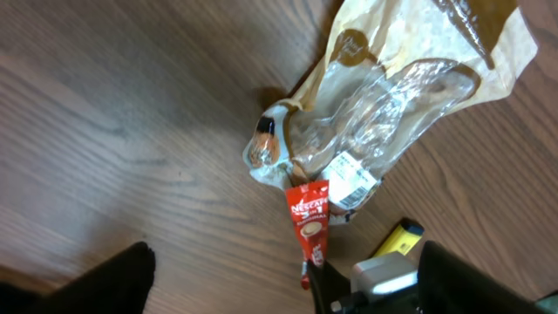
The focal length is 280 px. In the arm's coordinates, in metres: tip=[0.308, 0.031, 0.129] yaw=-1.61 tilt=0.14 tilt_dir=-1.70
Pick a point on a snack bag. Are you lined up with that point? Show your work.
Snack bag: at (427, 58)
Where the gripper would land: (256, 136)
Offset right in the image ≈ 0.111 m
Offset up in the image ≈ 0.049 m
Image right, in the arm's axes = (cos(yaw), sin(yaw)) = (cos(-1.61), sin(-1.61)) = (-0.039, -0.999)
Image up, in the arm's axes = (-sin(yaw), cos(yaw)) = (0.999, -0.039)
Move = offset right × image right + offset up × image up = 0.111 × (-0.039, -0.999) + 0.049 × (0.999, -0.039) = (0.045, -0.113) m
Goal = tip + move = (0.308, 0.031) + (0.045, -0.113) = (0.353, -0.082) m
Length of the move = √(0.045² + (-0.113)²) = 0.122 m
Lined up (within 0.02 m)? 0.122 ≥ 0.02, so no
